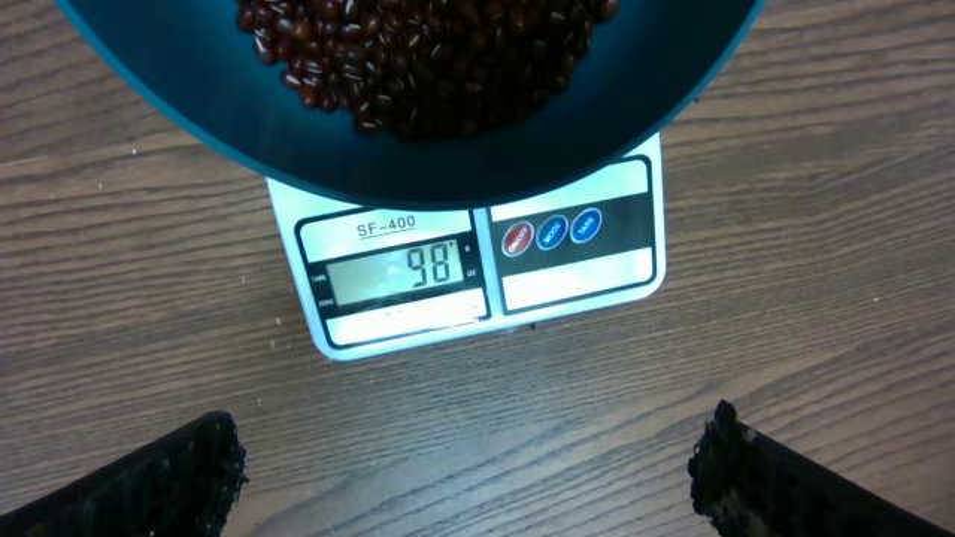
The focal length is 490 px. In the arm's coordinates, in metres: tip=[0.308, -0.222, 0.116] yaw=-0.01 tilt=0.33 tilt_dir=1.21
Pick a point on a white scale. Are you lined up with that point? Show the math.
White scale: pixel (575, 276)
Where the gripper would land: (446, 312)
Error right in the image: about 0.055 m
Error up in the image: about 0.015 m
Image right, in the arm's axes = (cos(yaw), sin(yaw)) = (cos(-0.01), sin(-0.01)) = (1.000, -0.010)
Image up, in the arm's axes = (-sin(yaw), cos(yaw)) = (0.010, 1.000)
Move = error right * image right + error up * image up = 0.055 * (1.000, -0.010) + 0.015 * (0.010, 1.000) = (0.055, 0.014) m
New position = tip + move = (0.308, -0.222) + (0.055, 0.014) = (0.363, -0.208) m
Distance to move = sqrt(0.055^2 + 0.014^2) = 0.057 m
Lined up (within 0.02 m)? 0.057 >= 0.02, so no
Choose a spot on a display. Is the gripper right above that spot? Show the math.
Display: pixel (397, 272)
Where the gripper would land: (446, 312)
Error right in the image: about -0.019 m
Error up in the image: about 0.017 m
Image right, in the arm's axes = (cos(yaw), sin(yaw)) = (cos(-0.01), sin(-0.01)) = (1.000, -0.010)
Image up, in the arm's axes = (-sin(yaw), cos(yaw)) = (0.010, 1.000)
Move = error right * image right + error up * image up = -0.019 * (1.000, -0.010) + 0.017 * (0.010, 1.000) = (-0.019, 0.017) m
New position = tip + move = (0.308, -0.222) + (-0.019, 0.017) = (0.289, -0.205) m
Distance to move = sqrt((-0.019)^2 + 0.017^2) = 0.025 m
Lined up (within 0.02 m)? 0.025 >= 0.02, so no
